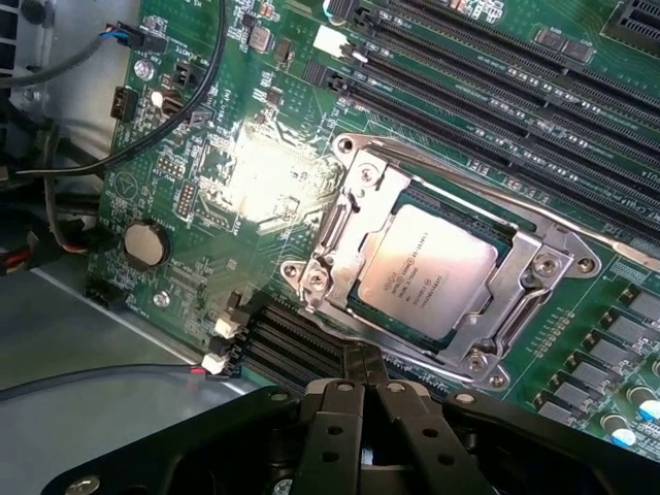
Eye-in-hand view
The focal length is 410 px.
If the cpu should be pushed away from the round coin battery at (144, 242), do the fingers go on its left or right side in the camera image?
Left
If told to leave out the narrower object, which of the cpu or the round coin battery at (144, 242) would you keep?
The cpu
Which should a helper touch first if told to work through the objects from left to right in this photo, the round coin battery at (144, 242) or the cpu?
The round coin battery
Held up at the same distance, which would hide a larger area of the wall behind it, the round coin battery at (144, 242) or the cpu?
The cpu
